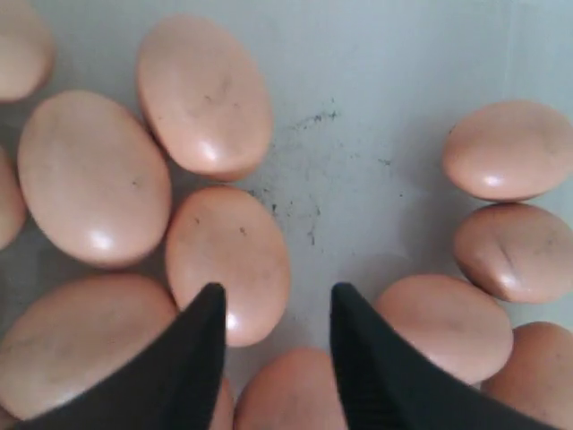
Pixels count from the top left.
What's the length of the vector from the surface at (426, 378) to the surface at (238, 116)?
approximately 9.7 centimetres

What's the length of the vector from the surface at (115, 148) to the surface at (318, 292)?
approximately 10.6 centimetres

What's the length of the vector from the surface at (241, 107) to the surface at (463, 412)?
approximately 10.8 centimetres

Is the surface at (426, 378) nearer than 16 centimetres to the camera or not? Answer yes or no.
yes

Which one is more distant from the lens: the surface at (115, 148) or the surface at (318, 292)?
the surface at (318, 292)

Which sits further from the lens, the surface at (246, 159) or the surface at (463, 412)?
the surface at (246, 159)

